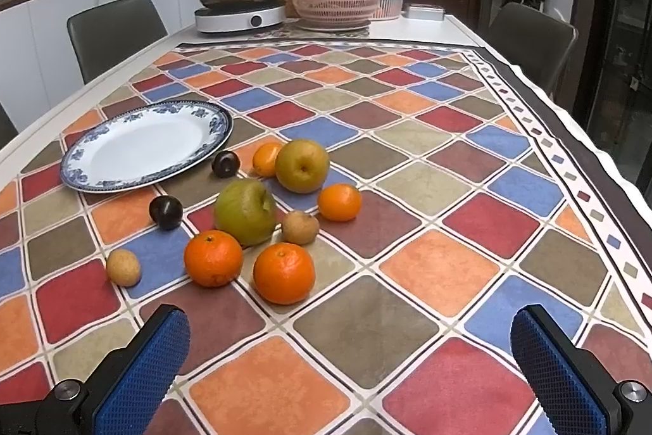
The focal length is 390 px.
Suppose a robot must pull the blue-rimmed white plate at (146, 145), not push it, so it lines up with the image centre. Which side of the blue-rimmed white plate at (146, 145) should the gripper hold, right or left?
right
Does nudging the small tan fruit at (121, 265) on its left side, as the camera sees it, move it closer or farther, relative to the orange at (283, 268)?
closer
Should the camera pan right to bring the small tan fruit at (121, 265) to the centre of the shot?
no
